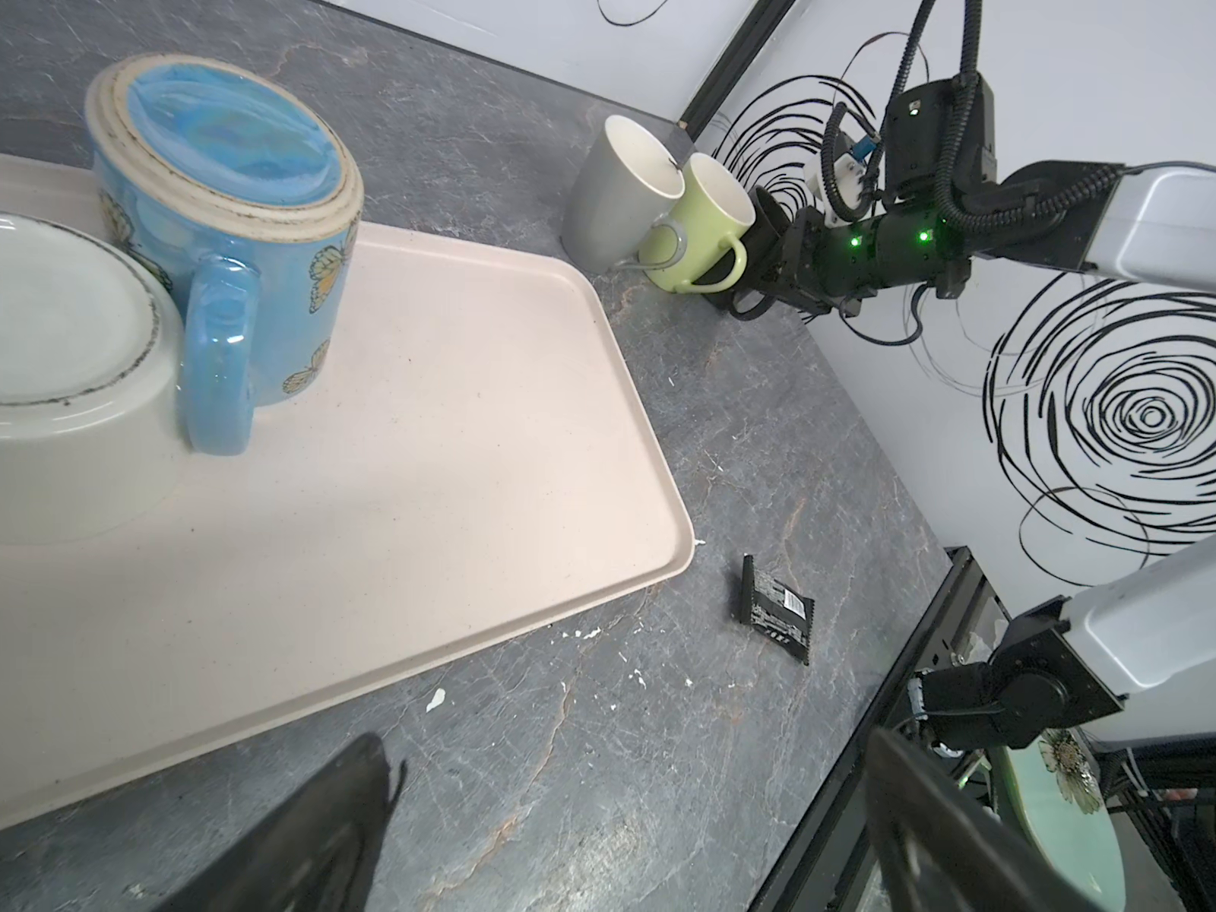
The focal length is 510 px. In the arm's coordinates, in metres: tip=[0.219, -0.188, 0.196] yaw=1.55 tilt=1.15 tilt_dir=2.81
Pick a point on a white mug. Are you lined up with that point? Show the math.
White mug: pixel (45, 337)
Where the gripper would land if lowered straight down: (385, 804)
Error right in the image ≈ -0.146 m
Error up in the image ≈ 0.113 m
Image right, in the arm's axes = (cos(yaw), sin(yaw)) = (cos(1.55), sin(1.55)) = (0.021, 1.000)
Image up, in the arm's axes = (-sin(yaw), cos(yaw)) = (-1.000, 0.021)
Move = error right × image right + error up × image up = -0.146 × (0.021, 1.000) + 0.113 × (-1.000, 0.021) = (-0.116, -0.144) m
New position = tip + move = (0.219, -0.188) + (-0.116, -0.144) = (0.103, -0.332) m
Length of the move = √((-0.116)² + (-0.144)²) = 0.185 m
Lined up (within 0.02 m)? 0.185 ≥ 0.02, so no
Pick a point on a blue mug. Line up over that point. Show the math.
Blue mug: pixel (227, 175)
Where the gripper would land if lowered straight down: (385, 804)
Error right in the image ≈ -0.121 m
Error up in the image ≈ 0.173 m
Image right, in the arm's axes = (cos(yaw), sin(yaw)) = (cos(1.55), sin(1.55)) = (0.021, 1.000)
Image up, in the arm's axes = (-sin(yaw), cos(yaw)) = (-1.000, 0.021)
Move = error right × image right + error up × image up = -0.121 × (0.021, 1.000) + 0.173 × (-1.000, 0.021) = (-0.176, -0.117) m
New position = tip + move = (0.219, -0.188) + (-0.176, -0.117) = (0.043, -0.305) m
Length of the move = √((-0.176)² + (-0.117)²) = 0.211 m
Lined up to begin with (within 0.02 m)? 0.211 ≥ 0.02, so no
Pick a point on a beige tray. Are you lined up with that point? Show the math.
Beige tray: pixel (450, 498)
Where the gripper would land if lowered straight down: (385, 804)
Error right in the image ≈ 0.002 m
Error up in the image ≈ 0.144 m
Image right, in the arm's axes = (cos(yaw), sin(yaw)) = (cos(1.55), sin(1.55)) = (0.021, 1.000)
Image up, in the arm's axes = (-sin(yaw), cos(yaw)) = (-1.000, 0.021)
Move = error right × image right + error up × image up = 0.002 × (0.021, 1.000) + 0.144 × (-1.000, 0.021) = (-0.144, 0.005) m
New position = tip + move = (0.219, -0.188) + (-0.144, 0.005) = (0.075, -0.183) m
Length of the move = √((-0.144)² + 0.005²) = 0.144 m
Lined up (within 0.02 m)? 0.144 ≥ 0.02, so no
